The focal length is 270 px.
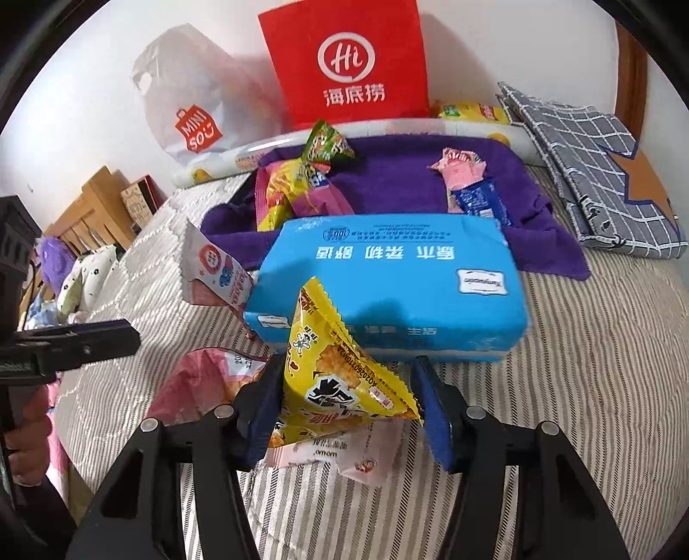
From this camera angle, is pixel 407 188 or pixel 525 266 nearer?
pixel 525 266

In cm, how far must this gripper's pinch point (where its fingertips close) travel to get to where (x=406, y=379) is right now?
4.8

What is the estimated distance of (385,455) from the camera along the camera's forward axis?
11.9 centimetres

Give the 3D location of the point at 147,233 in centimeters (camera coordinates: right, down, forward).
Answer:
(-36.8, -10.8, 37.1)

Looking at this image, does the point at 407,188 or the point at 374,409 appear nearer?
the point at 374,409

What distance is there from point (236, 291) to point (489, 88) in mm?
532

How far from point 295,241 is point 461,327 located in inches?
4.37

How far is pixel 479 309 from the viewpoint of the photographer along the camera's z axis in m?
0.117

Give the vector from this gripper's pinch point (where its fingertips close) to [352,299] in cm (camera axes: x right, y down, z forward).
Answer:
(0.1, -3.3, 0.3)

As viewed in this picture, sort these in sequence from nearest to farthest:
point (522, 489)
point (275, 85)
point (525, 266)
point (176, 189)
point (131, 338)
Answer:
point (522, 489), point (131, 338), point (525, 266), point (275, 85), point (176, 189)

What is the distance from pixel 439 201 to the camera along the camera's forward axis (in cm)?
25.2

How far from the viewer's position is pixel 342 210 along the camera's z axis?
23.8 centimetres

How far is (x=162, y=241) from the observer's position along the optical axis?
0.334 m

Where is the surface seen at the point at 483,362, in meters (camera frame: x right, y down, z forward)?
(0.088, 0.045, 0.153)

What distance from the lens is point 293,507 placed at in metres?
0.119

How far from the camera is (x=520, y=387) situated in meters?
0.138

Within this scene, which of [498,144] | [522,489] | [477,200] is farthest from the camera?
[498,144]

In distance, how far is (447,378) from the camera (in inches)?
6.07

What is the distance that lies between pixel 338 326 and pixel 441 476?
0.111 meters

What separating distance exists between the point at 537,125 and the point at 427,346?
0.315 meters

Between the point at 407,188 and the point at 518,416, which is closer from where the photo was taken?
the point at 518,416

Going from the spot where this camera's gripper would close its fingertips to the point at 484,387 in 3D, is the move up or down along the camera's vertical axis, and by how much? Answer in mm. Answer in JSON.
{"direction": "down", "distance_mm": 23}

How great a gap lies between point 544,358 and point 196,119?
22.21 inches

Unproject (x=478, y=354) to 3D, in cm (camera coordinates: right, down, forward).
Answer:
(7.6, 3.7, 14.1)

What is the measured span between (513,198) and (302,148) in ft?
0.938

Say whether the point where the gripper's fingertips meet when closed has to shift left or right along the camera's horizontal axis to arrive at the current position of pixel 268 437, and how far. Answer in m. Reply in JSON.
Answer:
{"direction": "left", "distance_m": 0.028}

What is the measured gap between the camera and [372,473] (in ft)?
0.367
